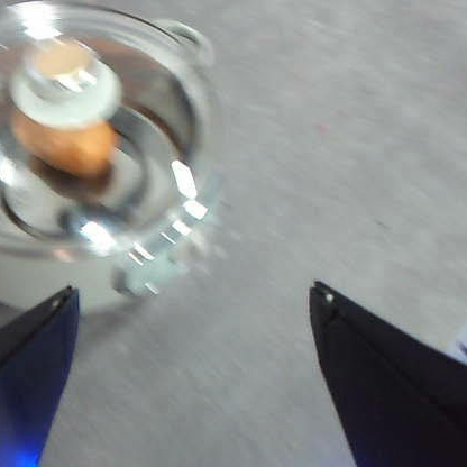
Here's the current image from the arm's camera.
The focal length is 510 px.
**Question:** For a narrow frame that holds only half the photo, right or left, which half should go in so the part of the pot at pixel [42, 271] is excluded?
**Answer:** right

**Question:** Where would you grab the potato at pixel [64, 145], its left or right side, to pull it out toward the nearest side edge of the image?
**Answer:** left

